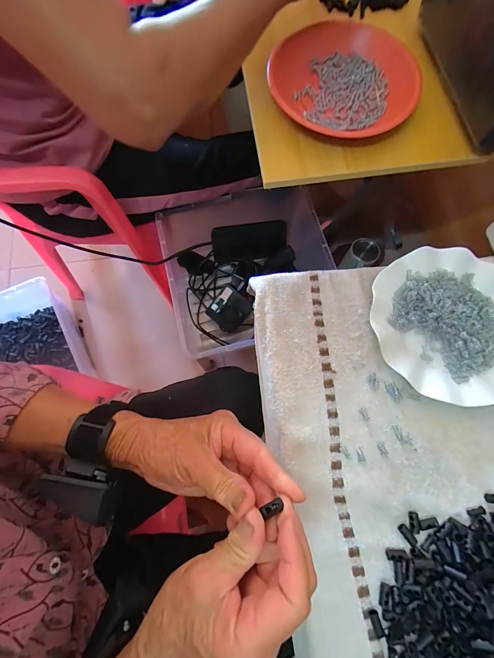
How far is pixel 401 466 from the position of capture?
323 millimetres

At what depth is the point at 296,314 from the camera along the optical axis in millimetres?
368

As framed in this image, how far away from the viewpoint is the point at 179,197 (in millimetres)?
555

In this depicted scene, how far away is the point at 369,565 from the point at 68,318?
2.877 ft

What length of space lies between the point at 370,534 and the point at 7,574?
316 mm

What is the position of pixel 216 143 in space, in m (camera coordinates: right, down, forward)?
(-0.057, -0.346, 0.571)

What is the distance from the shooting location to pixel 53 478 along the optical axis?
26.7 cm

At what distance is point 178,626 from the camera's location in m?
0.197

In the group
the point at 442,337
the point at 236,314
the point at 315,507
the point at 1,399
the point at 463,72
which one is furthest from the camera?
the point at 236,314

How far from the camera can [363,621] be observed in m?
0.286

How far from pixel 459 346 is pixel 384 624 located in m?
0.282

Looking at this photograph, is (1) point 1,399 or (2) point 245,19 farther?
(2) point 245,19

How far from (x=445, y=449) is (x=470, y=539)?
81mm

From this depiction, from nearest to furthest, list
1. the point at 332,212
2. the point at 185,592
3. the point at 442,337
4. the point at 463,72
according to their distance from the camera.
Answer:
the point at 185,592 < the point at 442,337 < the point at 463,72 < the point at 332,212

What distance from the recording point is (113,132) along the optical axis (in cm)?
31.1

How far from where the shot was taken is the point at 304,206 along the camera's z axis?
0.642 metres

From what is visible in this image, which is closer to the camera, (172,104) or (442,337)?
(172,104)

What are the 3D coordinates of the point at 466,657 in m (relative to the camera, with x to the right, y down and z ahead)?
(0.188, 0.281, 0.262)

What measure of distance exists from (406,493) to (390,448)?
0.147 ft

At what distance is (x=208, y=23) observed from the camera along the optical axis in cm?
30.5

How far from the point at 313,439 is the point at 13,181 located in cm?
50.8

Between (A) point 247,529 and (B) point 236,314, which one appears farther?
(B) point 236,314

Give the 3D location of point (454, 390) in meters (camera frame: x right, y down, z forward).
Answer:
(0.227, 0.067, 0.335)
